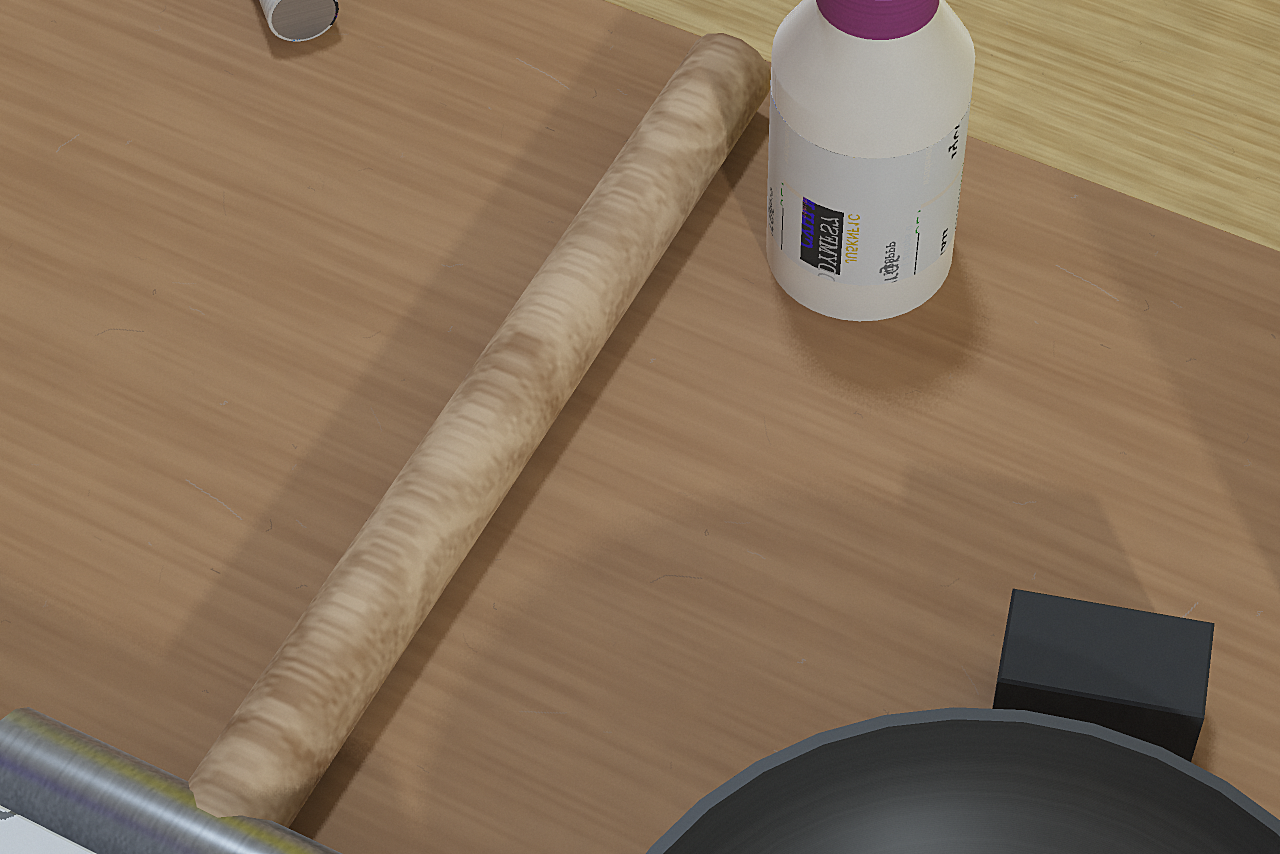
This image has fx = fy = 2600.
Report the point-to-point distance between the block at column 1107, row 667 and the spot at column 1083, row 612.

1.5 centimetres.

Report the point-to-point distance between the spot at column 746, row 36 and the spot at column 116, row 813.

134.7 centimetres.

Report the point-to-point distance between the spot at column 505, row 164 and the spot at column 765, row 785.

23.3 centimetres.

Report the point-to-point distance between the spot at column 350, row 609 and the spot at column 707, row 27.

130.5 centimetres.

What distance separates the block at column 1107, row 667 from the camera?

59.0 centimetres.

